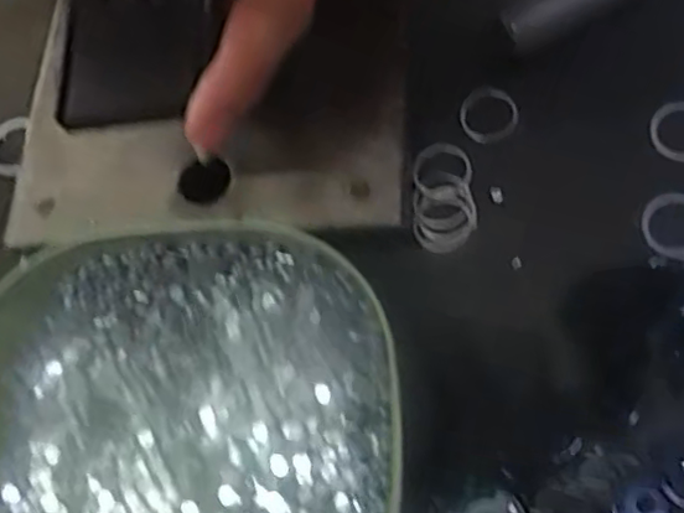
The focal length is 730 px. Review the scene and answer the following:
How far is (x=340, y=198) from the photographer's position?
272mm

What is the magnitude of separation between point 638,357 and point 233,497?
147 mm

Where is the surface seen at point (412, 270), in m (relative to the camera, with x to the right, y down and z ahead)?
(0.027, 0.005, 0.274)

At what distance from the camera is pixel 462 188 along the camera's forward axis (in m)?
0.279

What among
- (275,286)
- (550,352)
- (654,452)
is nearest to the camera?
(654,452)

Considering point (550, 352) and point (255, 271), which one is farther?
point (255, 271)

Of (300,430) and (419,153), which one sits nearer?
(300,430)

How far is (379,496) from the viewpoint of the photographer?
237 mm

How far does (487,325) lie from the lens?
0.839ft

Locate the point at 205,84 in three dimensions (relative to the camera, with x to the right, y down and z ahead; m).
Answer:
(-0.039, -0.051, 0.231)

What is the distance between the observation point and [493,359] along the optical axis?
251 mm

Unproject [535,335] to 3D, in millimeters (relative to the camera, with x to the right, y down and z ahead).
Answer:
(69, 28, 252)

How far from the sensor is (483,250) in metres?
0.268

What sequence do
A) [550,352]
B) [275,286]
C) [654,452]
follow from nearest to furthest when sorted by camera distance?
1. [654,452]
2. [550,352]
3. [275,286]

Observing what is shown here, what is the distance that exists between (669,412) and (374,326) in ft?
0.346

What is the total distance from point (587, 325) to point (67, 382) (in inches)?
7.41

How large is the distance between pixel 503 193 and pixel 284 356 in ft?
0.331

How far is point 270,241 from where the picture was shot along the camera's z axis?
26.8cm

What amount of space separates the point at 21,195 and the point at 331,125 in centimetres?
12.0

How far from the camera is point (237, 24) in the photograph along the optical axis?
9.17 inches

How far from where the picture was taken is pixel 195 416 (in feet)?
0.895

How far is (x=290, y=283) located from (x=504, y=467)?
10.0 cm

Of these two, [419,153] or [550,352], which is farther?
[419,153]
